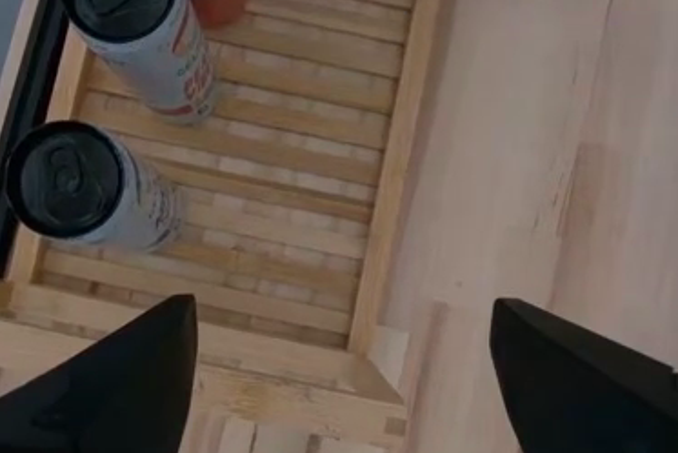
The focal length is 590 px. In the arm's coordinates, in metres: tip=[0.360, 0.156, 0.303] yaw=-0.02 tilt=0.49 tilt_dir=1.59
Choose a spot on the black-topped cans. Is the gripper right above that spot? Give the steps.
Black-topped cans: pixel (64, 186)
Where the gripper would land: (333, 318)
Offset right in the image ≈ -0.124 m
Offset up in the image ≈ 0.062 m
Image right, in the arm's axes = (cos(yaw), sin(yaw)) = (cos(-0.02), sin(-0.02)) = (1.000, -0.020)
Image up, in the arm's axes = (-sin(yaw), cos(yaw)) = (0.020, 1.000)
Move = offset right × image right + offset up × image up = -0.124 × (1.000, -0.020) + 0.062 × (0.020, 1.000) = (-0.123, 0.064) m
Goal = tip + move = (0.360, 0.156) + (-0.123, 0.064) = (0.237, 0.220) m
Distance to move = √((-0.123)² + 0.064²) = 0.139 m
Lined up (within 0.02 m)? 0.139 ≥ 0.02, so no
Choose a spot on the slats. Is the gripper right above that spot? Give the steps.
Slats: pixel (266, 204)
Where the gripper would land: (333, 318)
Offset right in the image ≈ -0.048 m
Offset up in the image ≈ 0.082 m
Image right, in the arm's axes = (cos(yaw), sin(yaw)) = (cos(-0.02), sin(-0.02)) = (1.000, -0.020)
Image up, in the arm's axes = (-sin(yaw), cos(yaw)) = (0.020, 1.000)
Move = offset right × image right + offset up × image up = -0.048 × (1.000, -0.020) + 0.082 × (0.020, 1.000) = (-0.046, 0.083) m
Goal = tip + move = (0.360, 0.156) + (-0.046, 0.083) = (0.314, 0.239) m
Distance to move = √((-0.046)² + 0.083²) = 0.095 m
Lined up (within 0.02 m)? 0.095 ≥ 0.02, so no
